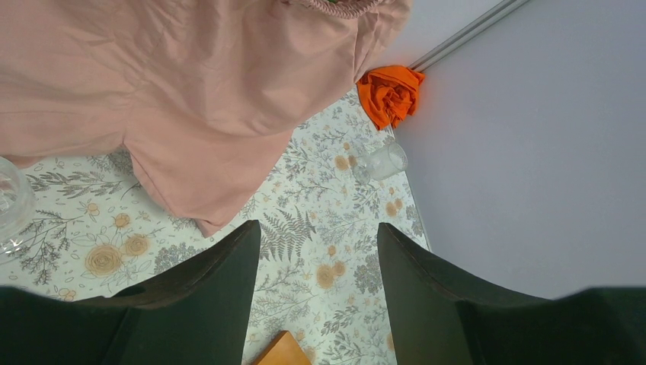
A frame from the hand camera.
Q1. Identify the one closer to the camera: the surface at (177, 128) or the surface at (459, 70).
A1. Going with the surface at (177, 128).

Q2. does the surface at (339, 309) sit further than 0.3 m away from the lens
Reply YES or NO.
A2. YES.

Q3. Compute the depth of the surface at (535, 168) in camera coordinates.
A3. It's about 0.757 m away.

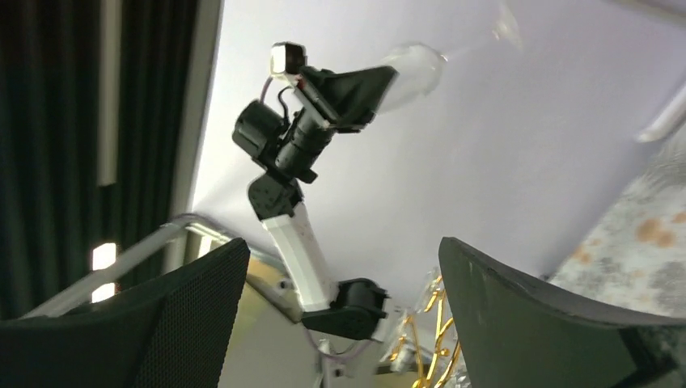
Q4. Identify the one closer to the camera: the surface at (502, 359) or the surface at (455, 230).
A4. Going with the surface at (502, 359).

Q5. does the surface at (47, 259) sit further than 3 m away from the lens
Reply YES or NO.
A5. NO.

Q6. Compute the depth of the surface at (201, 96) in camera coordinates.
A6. It's about 2.584 m away.

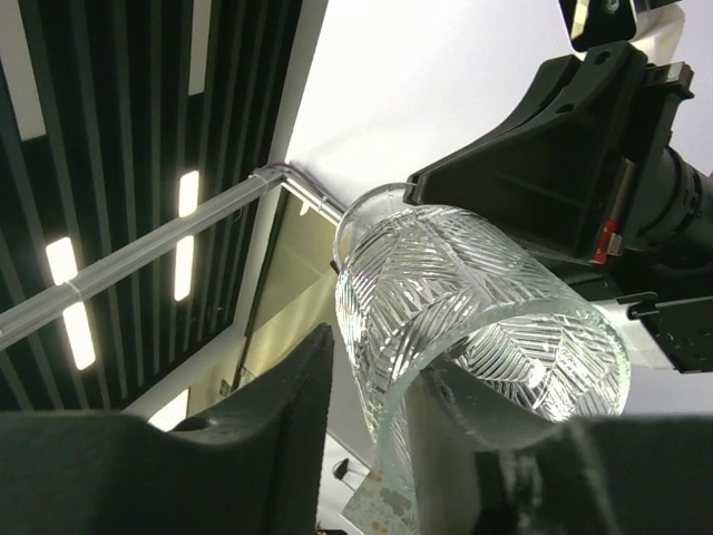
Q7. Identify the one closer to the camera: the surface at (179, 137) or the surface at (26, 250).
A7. Going with the surface at (26, 250).

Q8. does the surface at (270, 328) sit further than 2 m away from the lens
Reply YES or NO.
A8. YES.

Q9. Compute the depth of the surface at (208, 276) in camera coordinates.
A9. It's about 3.658 m away.

